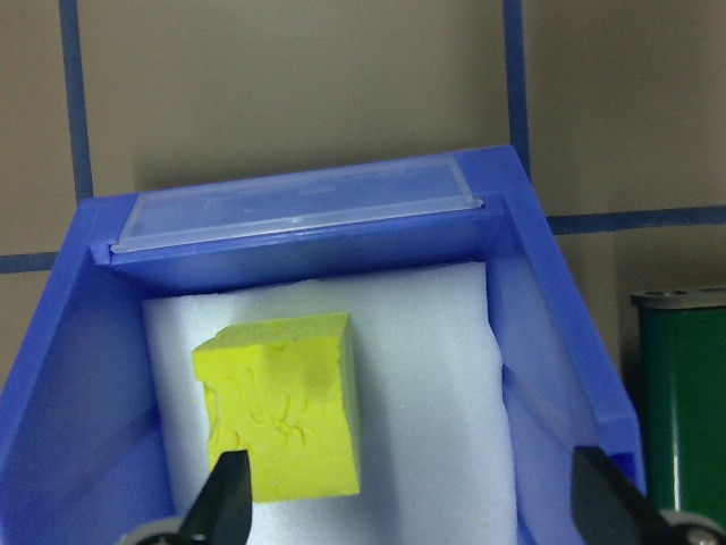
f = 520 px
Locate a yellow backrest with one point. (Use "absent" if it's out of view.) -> absent
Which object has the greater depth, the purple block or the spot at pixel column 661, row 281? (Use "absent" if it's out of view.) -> absent
